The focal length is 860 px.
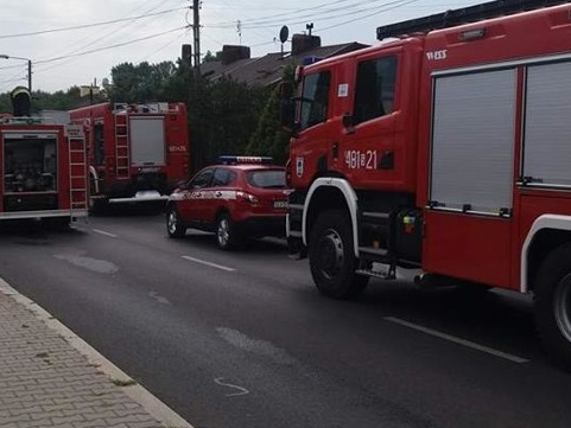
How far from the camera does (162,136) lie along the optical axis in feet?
84.2

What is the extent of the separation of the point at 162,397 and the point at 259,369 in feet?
3.66

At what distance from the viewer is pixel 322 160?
1088 centimetres

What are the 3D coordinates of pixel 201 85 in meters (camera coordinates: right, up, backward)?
(-2.83, 4.32, -28.82)

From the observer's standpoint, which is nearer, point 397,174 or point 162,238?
point 397,174

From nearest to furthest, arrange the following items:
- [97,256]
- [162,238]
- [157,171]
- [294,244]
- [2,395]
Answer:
[2,395]
[294,244]
[97,256]
[162,238]
[157,171]

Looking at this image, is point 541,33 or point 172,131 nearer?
point 541,33

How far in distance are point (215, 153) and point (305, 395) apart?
22.6 metres

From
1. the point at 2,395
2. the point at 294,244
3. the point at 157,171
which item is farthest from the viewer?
the point at 157,171

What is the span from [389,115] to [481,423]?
4321 mm

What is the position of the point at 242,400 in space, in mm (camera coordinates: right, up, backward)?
(-311, -1369, -6455)

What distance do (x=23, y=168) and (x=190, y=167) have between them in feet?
32.3

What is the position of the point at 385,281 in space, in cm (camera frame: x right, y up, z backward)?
(144, -97, -1237)

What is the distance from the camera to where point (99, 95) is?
62.8 m

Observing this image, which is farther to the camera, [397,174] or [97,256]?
[97,256]

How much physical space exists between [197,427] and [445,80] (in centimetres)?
433

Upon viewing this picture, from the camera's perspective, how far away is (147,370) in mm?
7325

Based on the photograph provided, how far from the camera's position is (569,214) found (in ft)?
22.6

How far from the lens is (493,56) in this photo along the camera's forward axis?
774cm

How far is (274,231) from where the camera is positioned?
1624cm

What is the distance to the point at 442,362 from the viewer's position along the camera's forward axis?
24.9 ft

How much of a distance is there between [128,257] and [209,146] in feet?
45.1

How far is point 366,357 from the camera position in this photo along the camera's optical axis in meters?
7.79
